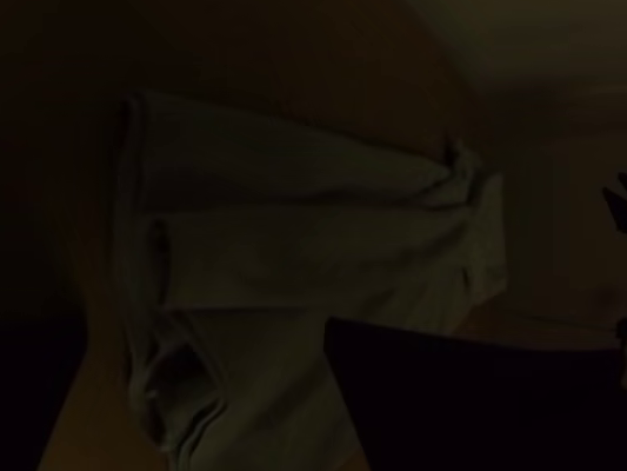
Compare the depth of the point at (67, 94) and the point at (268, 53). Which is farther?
the point at (268, 53)
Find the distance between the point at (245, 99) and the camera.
16.6 cm
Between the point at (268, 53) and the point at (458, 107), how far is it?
52.3 cm
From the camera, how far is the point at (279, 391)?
15.0 cm
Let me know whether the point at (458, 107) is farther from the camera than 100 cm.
no
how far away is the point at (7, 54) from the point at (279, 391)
14.9 cm
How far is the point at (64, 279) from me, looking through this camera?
9.7 cm
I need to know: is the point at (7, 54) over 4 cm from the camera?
yes
